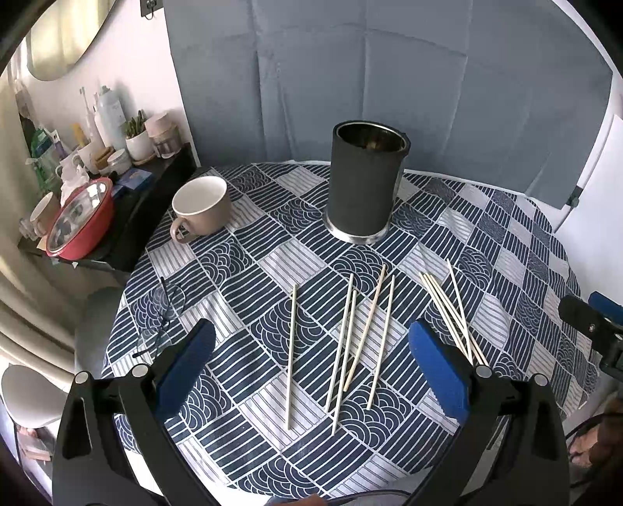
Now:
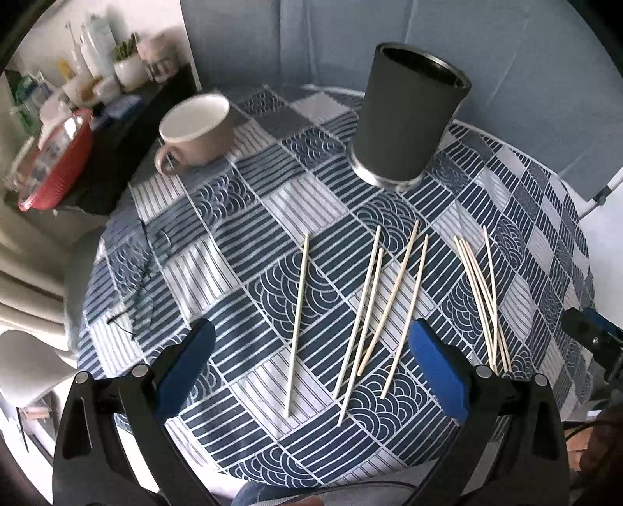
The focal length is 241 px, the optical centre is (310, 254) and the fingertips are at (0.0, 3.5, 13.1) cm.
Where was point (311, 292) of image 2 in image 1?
[300, 329]
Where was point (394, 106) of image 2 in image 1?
[351, 176]
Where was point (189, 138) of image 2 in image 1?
[196, 213]
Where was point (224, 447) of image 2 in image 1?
[234, 460]
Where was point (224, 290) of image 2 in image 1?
[232, 331]
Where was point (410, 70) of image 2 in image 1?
[358, 147]
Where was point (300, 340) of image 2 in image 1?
[294, 366]
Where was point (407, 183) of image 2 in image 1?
[376, 235]
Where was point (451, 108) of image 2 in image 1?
[396, 169]
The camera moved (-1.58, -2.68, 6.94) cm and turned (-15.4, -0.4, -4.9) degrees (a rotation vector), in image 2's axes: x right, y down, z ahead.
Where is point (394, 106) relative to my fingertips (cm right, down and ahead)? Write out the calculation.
Match in image 1: (351, 176)
Lens distortion: too large to triangulate
Depth ≈ 19.5 cm
Right of the camera ≈ 8.3 cm
Down from the camera ≈ -14.6 cm
From the fingertips = (right, down, depth) − fingertips = (8.3, -14.6, 19.5) − (0.0, 3.5, 13.1) = (8.3, -18.1, 6.4) cm
Would the fingertips close on that exact spot? no
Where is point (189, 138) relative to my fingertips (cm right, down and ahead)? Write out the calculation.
Match in image 1: (196, 213)
Lens distortion: too large to triangulate
Depth ≈ 23.1 cm
Right of the camera ≈ -14.1 cm
Down from the camera ≈ -13.4 cm
From the fingertips = (right, down, depth) − fingertips = (-14.1, -13.4, 23.1) − (0.0, 3.5, 13.1) = (-14.1, -16.9, 10.0) cm
Would the fingertips close on that exact spot? no
